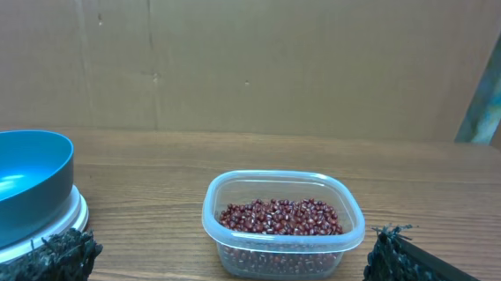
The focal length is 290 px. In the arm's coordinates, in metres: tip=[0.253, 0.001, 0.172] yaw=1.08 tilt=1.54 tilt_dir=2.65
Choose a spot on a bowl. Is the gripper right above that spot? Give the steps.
Bowl: at (15, 163)
Going straight down, the gripper lands: below the image
Offset right in the image ≈ -0.281 m
Offset up in the image ≈ 0.242 m
Image right, in the arm's axes = (cos(yaw), sin(yaw)) = (cos(1.08), sin(1.08)) = (0.471, 0.882)
Image up, in the arm's axes = (-sin(yaw), cos(yaw)) = (-0.882, 0.471)
Move = offset right × image right + offset up × image up = -0.281 × (0.471, 0.882) + 0.242 × (-0.882, 0.471) = (-0.346, -0.134) m
New position = tip + move = (0.253, 0.001) + (-0.346, -0.134) = (-0.093, -0.133) m
Distance to move = √((-0.346)² + (-0.134)²) = 0.371 m
Lined up (within 0.02 m)? 0.371 ≥ 0.02, so no
